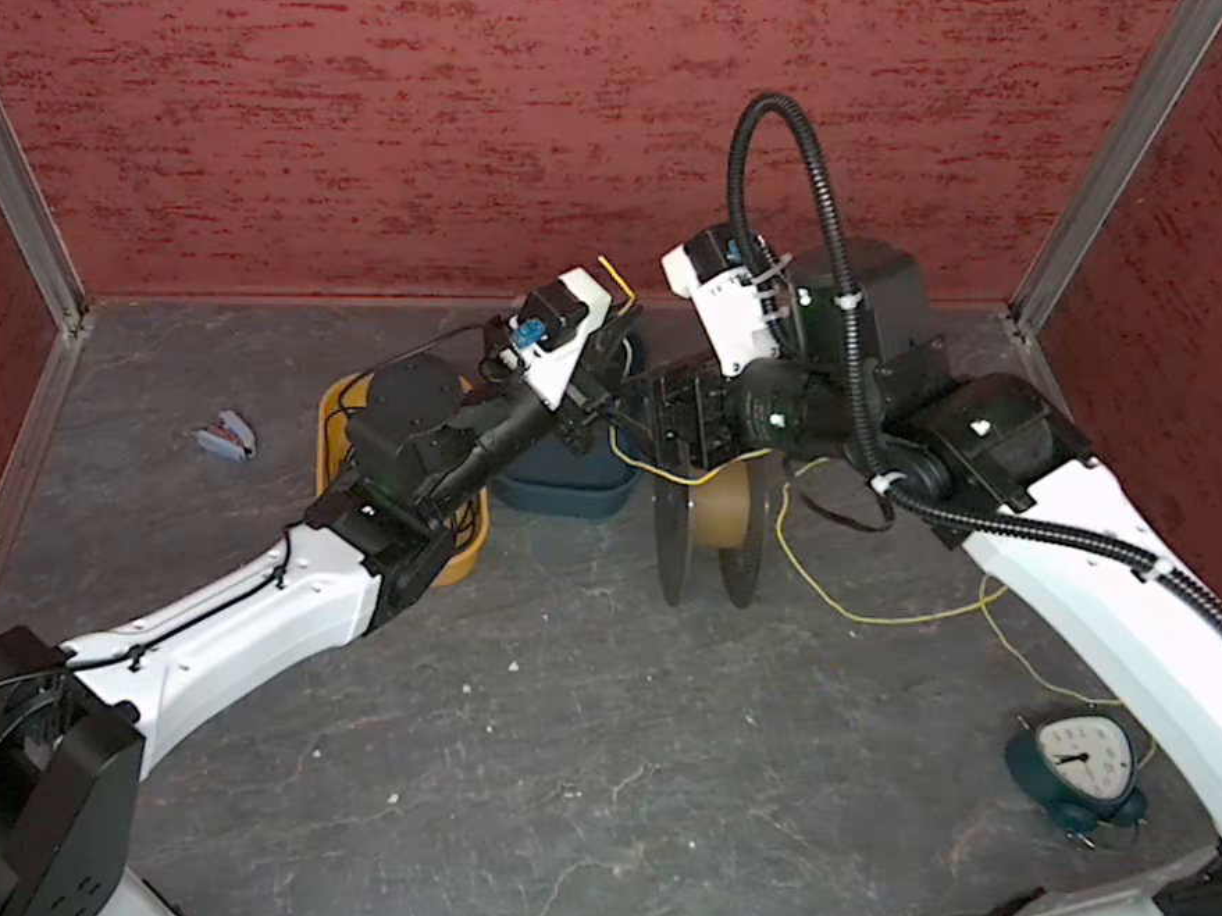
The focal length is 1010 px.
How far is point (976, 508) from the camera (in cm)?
49.3
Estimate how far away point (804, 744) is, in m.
0.90
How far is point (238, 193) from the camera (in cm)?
114.7
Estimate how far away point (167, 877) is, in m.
0.84
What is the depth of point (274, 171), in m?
1.12
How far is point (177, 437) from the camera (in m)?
1.12
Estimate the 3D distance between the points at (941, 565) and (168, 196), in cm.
92.6
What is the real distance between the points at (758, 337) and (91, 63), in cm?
76.1
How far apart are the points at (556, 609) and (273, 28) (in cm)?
63.1
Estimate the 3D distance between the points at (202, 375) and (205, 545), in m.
0.24
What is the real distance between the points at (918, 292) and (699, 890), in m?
0.55
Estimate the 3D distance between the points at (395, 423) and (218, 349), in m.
0.69
